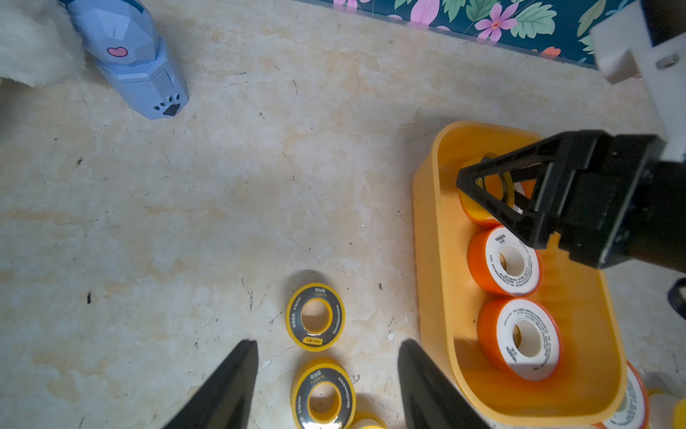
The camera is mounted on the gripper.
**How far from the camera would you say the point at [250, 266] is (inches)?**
9in

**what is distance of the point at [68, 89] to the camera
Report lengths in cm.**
25cm

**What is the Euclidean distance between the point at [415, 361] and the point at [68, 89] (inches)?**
16in

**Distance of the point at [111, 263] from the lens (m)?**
0.22m

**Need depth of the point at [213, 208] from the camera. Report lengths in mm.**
245mm

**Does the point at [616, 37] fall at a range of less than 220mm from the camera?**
yes

